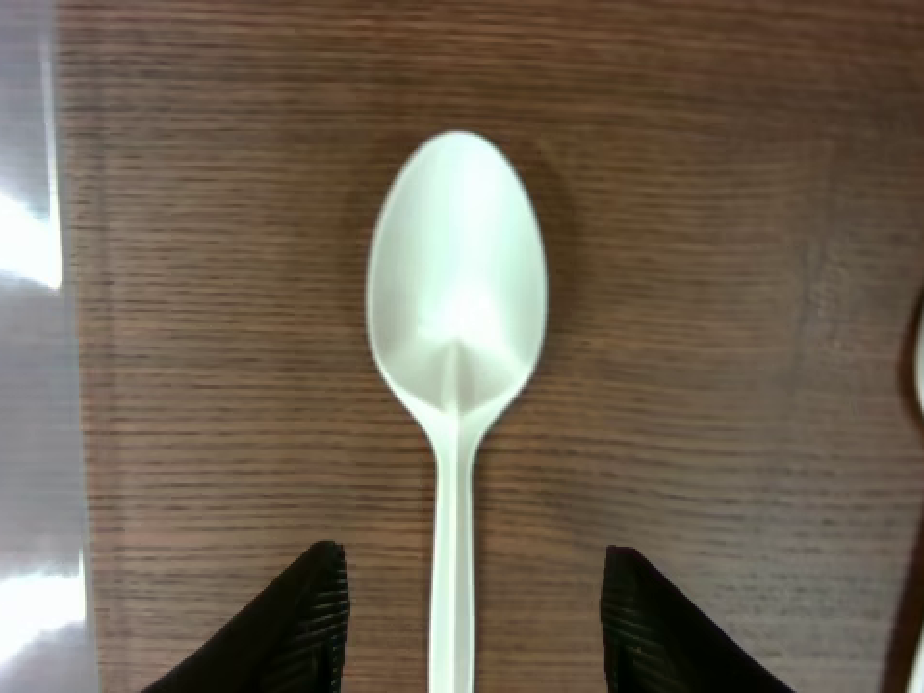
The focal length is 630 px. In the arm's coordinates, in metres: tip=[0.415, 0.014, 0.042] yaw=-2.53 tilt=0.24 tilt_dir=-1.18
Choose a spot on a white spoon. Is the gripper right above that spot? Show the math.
White spoon: at (455, 262)
Going straight down, the gripper lands at: (463, 460)
Gap right in the image ≈ -0.002 m
Gap up in the image ≈ 0.044 m
Image right, in the arm's axes = (cos(yaw), sin(yaw)) = (cos(-2.53), sin(-2.53)) = (-0.819, -0.574)
Image up, in the arm's axes = (-sin(yaw), cos(yaw)) = (0.574, -0.819)
Move = gap right · image right + gap up · image up = -0.002 · (-0.819, -0.574) + 0.044 · (0.574, -0.819) = (0.027, -0.035) m
Target = tip + move = (0.415, 0.014) + (0.027, -0.035) = (0.442, -0.021) m
Distance to move = √(0.027² + (-0.035)²) = 0.044 m
Lined up (within 0.02 m)? 0.044 ≥ 0.02, so no
